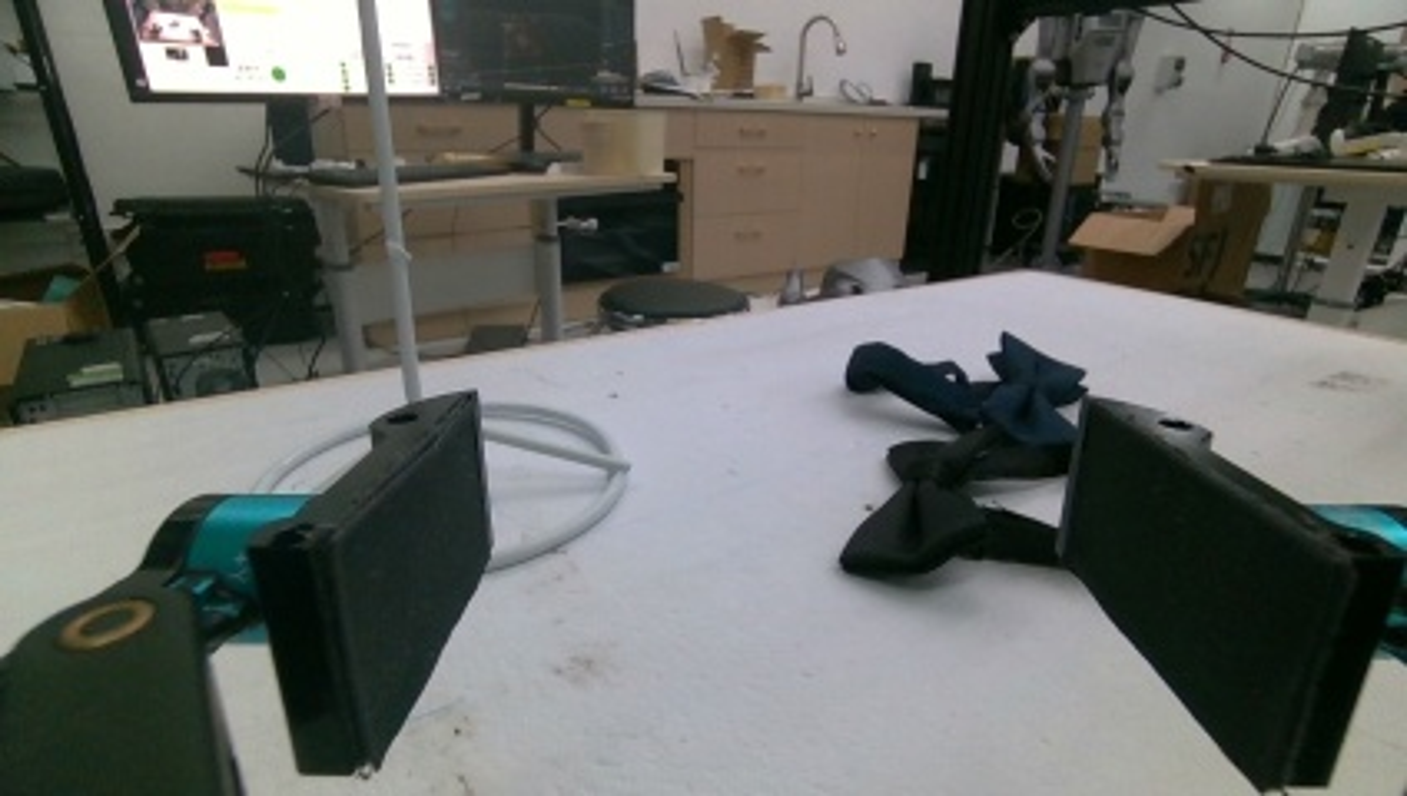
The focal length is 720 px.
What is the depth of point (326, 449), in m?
0.30
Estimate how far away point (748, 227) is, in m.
3.14
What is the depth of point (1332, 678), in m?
0.06
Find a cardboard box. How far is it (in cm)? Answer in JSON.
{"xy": [1169, 250], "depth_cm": 201.7}
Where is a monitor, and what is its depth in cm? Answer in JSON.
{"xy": [525, 51], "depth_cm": 178.7}
